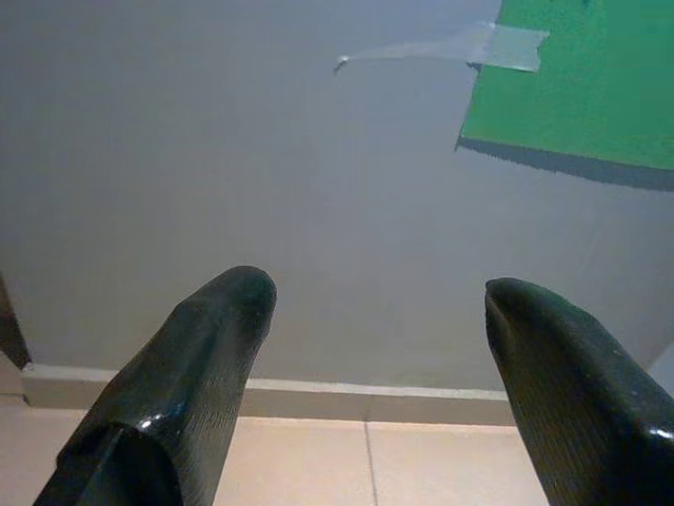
(1) Would you say the spot at (506, 117) sits under 260 millimetres away from the camera? Answer yes or no.
Solution: No.
(2) please estimate depth for the spot at (415, 427)
Solution: 949 millimetres.
(3) What's the depth to the spot at (542, 329)?
Solution: 77 millimetres.
(4) Tell me how far it is between the spot at (600, 135) and the spot at (370, 432).
Solution: 709 millimetres.
(5) Depth estimate for the spot at (400, 156), please.
Solution: 613 millimetres.
